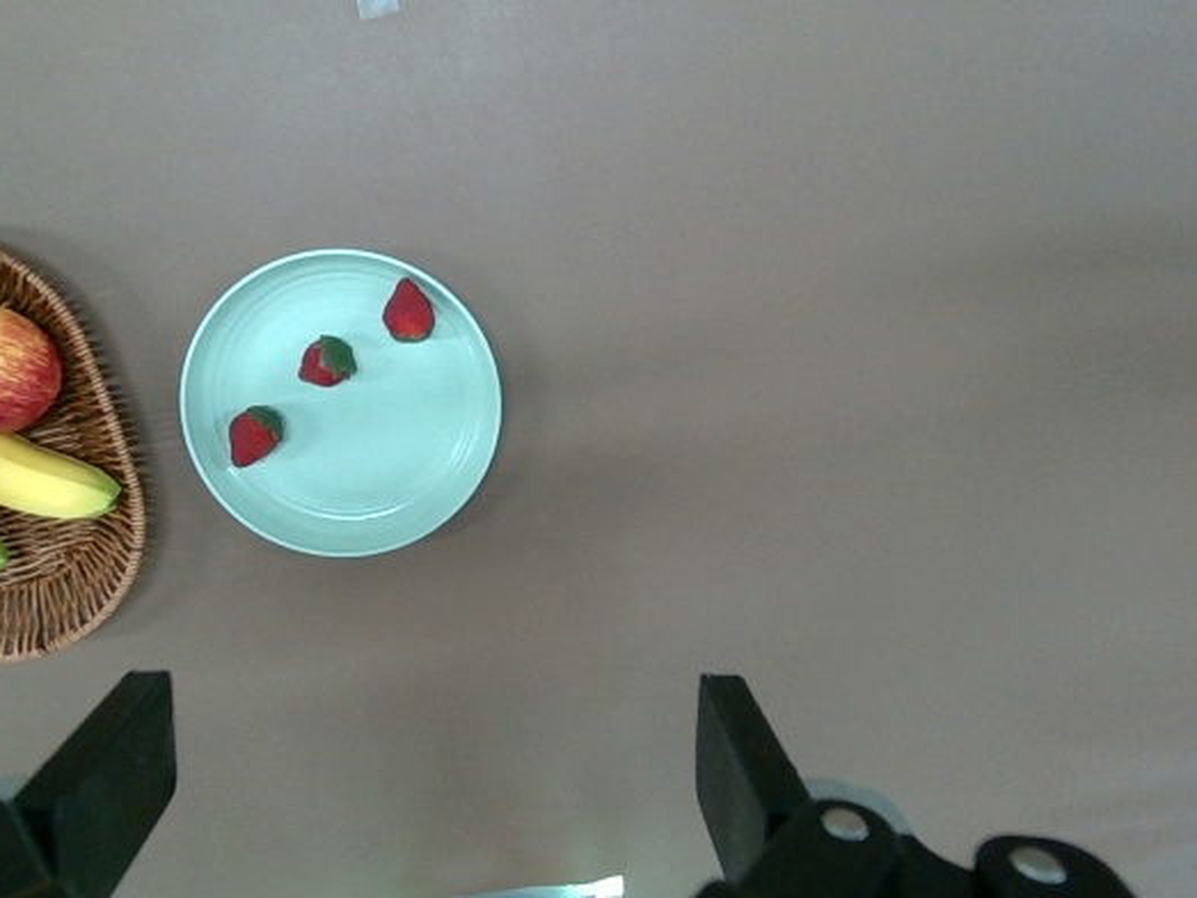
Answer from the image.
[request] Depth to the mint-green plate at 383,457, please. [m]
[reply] Approximately 0.577 m
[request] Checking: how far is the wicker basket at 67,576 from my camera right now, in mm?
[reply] Approximately 576 mm
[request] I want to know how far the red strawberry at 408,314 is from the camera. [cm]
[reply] Approximately 54.0 cm
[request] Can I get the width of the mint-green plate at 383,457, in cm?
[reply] Approximately 19.7 cm
